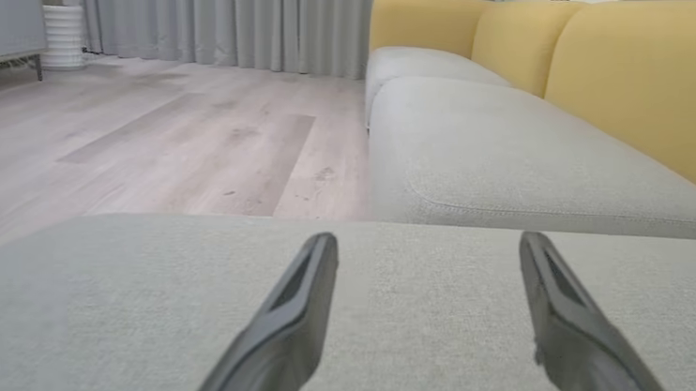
**Depth to the spot at pixel x=79, y=14, please.**
290.0 centimetres

**Guess how far the spot at pixel x=235, y=50 is from the lens.**
355.7 centimetres

**For the spot at pixel x=361, y=293 and the spot at pixel x=643, y=111, which is farther from the camera?**
The spot at pixel x=643, y=111

**distance the spot at pixel x=652, y=200 and the spot at pixel x=235, y=50**
337.0 centimetres

**What's the range from the camera to the spot at pixel x=482, y=198?**
60.6 centimetres

